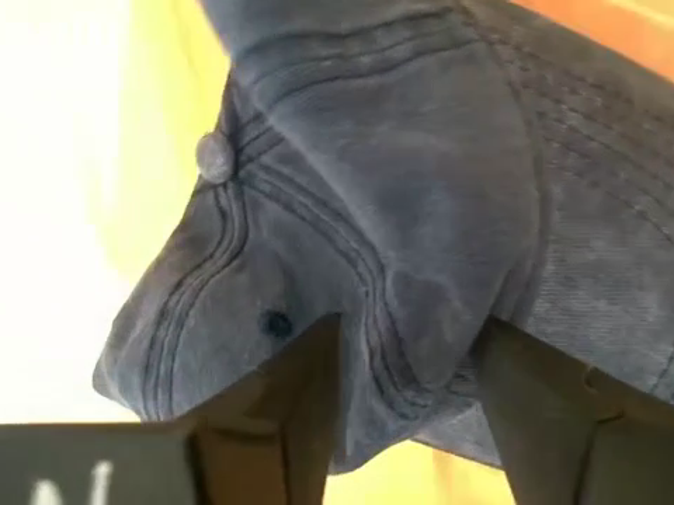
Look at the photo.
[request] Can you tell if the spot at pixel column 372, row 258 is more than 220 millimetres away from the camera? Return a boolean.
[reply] false
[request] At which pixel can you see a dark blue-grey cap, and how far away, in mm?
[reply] column 379, row 211, 104 millimetres
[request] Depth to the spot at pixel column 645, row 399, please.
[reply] Looks like 60 millimetres.
